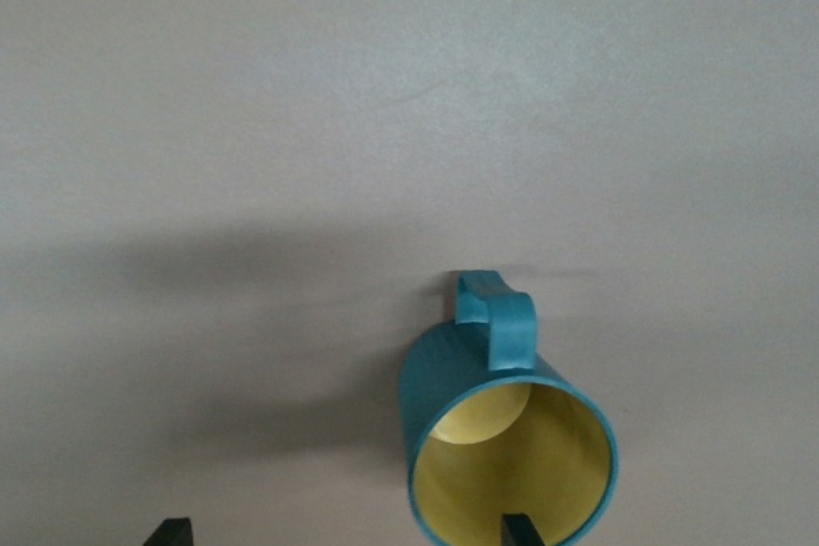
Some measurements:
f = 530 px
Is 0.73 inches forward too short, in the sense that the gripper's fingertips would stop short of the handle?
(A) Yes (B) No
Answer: (A)
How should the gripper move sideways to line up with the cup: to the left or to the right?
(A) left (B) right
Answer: (B)
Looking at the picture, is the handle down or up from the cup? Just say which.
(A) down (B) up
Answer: (B)
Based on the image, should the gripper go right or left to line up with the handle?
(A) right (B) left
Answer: (A)
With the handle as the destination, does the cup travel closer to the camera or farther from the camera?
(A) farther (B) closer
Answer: (B)
